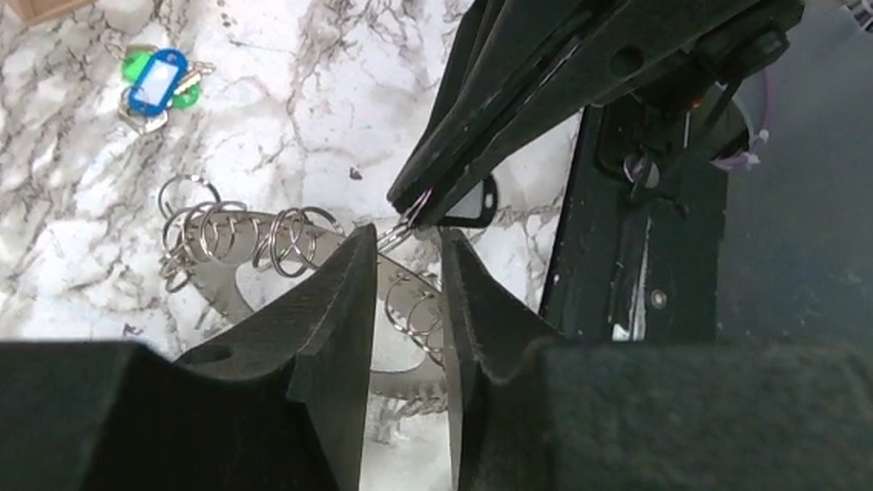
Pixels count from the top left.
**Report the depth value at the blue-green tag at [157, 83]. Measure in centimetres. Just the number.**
36

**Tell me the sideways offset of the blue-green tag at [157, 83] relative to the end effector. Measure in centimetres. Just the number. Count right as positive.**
-16

